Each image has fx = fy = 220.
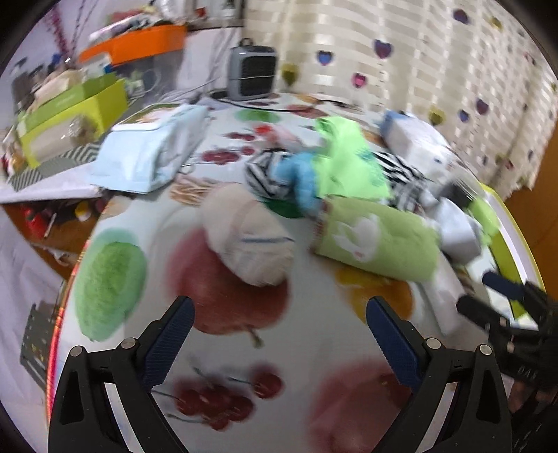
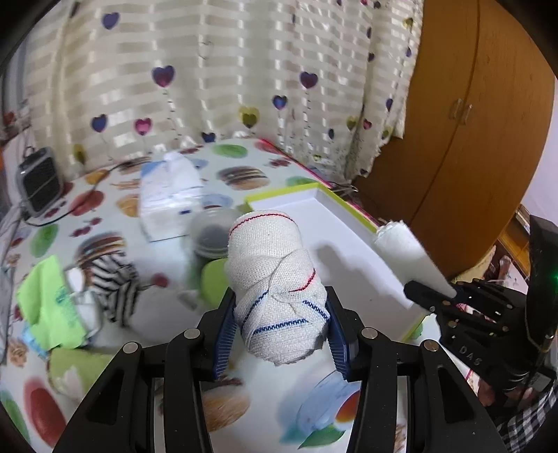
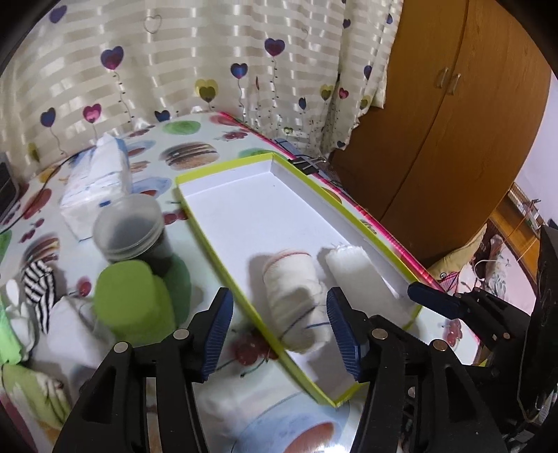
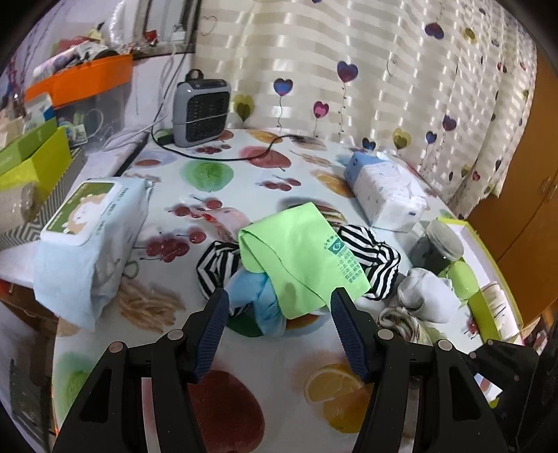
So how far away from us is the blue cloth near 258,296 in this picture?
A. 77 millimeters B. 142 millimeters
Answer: B
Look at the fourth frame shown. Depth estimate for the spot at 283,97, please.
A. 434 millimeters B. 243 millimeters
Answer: A
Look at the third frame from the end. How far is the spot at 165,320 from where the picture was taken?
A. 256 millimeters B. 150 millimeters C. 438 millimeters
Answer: B
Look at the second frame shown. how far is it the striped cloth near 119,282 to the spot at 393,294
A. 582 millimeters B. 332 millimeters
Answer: B
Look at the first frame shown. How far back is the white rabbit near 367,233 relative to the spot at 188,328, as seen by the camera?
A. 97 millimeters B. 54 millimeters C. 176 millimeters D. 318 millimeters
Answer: B
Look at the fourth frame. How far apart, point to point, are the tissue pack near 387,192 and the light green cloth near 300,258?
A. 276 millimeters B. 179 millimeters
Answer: B
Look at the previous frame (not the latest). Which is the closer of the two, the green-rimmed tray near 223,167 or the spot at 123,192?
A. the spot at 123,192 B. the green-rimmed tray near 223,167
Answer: A
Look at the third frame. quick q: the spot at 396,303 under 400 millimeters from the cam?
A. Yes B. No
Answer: A
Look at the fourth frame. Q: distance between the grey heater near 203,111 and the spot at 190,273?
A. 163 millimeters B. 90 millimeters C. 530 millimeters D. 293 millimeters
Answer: D
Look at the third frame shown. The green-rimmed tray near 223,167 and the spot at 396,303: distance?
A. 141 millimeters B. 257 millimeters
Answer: B
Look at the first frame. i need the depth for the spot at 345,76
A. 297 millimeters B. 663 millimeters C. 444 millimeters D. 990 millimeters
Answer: C
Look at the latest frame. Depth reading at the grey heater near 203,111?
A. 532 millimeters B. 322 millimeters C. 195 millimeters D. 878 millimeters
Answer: B
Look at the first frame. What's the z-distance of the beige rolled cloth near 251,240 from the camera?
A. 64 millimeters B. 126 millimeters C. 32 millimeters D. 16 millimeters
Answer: B
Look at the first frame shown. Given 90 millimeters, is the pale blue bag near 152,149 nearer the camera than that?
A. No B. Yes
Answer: A
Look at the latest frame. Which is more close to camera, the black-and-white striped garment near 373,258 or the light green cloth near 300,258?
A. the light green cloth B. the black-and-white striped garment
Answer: A
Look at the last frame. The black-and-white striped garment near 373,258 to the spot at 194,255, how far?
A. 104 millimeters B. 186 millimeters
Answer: B
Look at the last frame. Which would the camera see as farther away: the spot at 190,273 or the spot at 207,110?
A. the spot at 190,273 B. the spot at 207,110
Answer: B
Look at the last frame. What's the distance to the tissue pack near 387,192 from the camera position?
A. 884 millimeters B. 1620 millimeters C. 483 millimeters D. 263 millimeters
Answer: D
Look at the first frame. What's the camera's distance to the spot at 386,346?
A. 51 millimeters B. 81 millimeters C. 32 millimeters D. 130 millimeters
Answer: B
